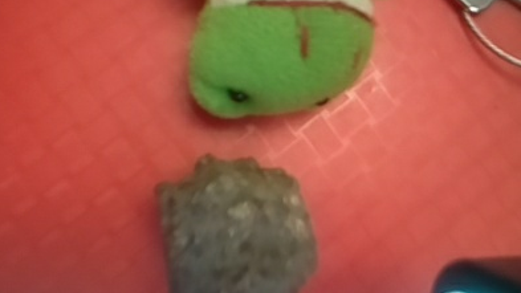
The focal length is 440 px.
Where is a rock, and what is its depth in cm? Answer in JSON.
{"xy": [239, 236], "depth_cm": 8.0}
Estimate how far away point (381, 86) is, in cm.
11.0
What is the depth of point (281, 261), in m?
0.081
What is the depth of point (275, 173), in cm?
9.0
